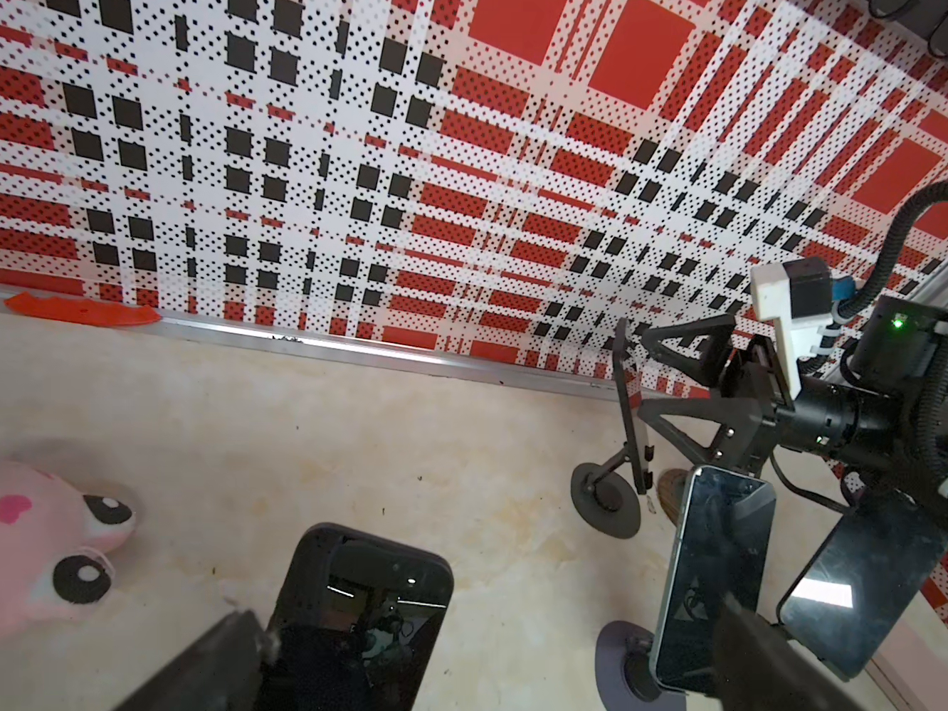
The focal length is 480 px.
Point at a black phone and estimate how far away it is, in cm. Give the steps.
Position in the image: (365, 594)
Edge pixels: (279, 653), (414, 700)
Span in pixels = √((414 - 279)² + (700 - 653)²) = 143 px
True span ≈ 6.3 cm
Depth = focal length × true span / span in pixels = 480 × 6.3 / 143 = 21.1 cm
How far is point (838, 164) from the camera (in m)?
0.526
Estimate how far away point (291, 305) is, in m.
0.543
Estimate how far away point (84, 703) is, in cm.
27.0
